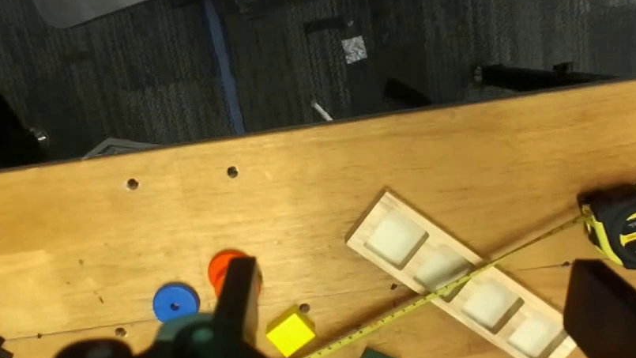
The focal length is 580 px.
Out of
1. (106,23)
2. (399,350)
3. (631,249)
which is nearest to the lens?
(631,249)

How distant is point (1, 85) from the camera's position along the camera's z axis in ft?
4.27

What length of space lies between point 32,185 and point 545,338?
44.2 cm

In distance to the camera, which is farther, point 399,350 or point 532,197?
point 399,350

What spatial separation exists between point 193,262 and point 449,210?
0.21 m

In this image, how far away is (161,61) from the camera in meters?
1.30

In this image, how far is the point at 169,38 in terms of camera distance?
128.8 centimetres

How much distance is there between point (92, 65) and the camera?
1298 millimetres

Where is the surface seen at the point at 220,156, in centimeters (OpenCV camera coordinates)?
(-7.7, -1.8, 45.2)

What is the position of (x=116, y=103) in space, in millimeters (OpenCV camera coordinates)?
(-459, -171, 1320)

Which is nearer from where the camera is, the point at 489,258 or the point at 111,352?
the point at 111,352

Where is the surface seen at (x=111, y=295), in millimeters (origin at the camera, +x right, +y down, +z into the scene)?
(-172, 98, 478)

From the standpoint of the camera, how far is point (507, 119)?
1.488ft

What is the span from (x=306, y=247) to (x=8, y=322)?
0.854 ft

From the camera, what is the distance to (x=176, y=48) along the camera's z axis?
129.5 cm

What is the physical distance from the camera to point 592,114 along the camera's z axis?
455 millimetres

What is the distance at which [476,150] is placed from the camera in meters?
0.46

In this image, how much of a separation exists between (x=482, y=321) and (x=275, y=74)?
0.93m

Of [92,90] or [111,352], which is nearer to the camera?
[111,352]

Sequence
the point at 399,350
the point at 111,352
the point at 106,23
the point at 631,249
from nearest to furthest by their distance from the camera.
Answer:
the point at 111,352 < the point at 631,249 < the point at 399,350 < the point at 106,23

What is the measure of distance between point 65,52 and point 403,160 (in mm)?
1074

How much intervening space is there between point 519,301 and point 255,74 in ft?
3.11

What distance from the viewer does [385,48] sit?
131.2 centimetres
